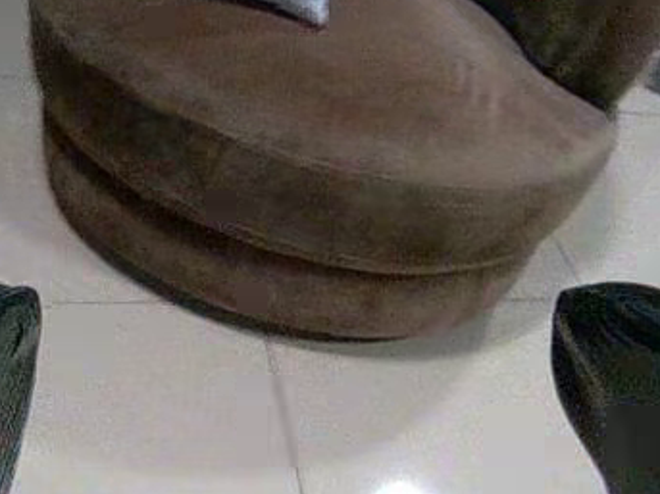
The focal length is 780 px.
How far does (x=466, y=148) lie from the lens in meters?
0.840

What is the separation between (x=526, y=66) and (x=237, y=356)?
497 mm

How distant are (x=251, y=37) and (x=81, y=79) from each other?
0.196 m

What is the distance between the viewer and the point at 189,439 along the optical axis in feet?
2.890

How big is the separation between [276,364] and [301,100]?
348mm

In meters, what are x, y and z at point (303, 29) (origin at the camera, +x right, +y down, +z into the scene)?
(-0.031, -0.238, 0.863)

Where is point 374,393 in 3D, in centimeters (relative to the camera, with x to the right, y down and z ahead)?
(5.2, 18.3, 99.4)

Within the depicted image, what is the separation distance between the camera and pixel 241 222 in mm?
833

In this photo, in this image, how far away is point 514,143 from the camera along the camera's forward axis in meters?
0.866

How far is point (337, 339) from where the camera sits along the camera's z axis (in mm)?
1046

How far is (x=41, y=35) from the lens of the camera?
0.887m

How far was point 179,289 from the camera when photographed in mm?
1038

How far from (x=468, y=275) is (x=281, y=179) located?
276 millimetres

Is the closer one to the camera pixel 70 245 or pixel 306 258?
pixel 306 258

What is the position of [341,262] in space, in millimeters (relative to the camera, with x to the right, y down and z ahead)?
(10, 17, 871)

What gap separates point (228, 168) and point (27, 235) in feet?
1.298

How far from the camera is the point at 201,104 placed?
80.2cm

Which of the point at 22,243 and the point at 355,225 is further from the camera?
the point at 22,243

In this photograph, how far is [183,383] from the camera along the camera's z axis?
36.63 inches

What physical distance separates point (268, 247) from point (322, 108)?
162mm
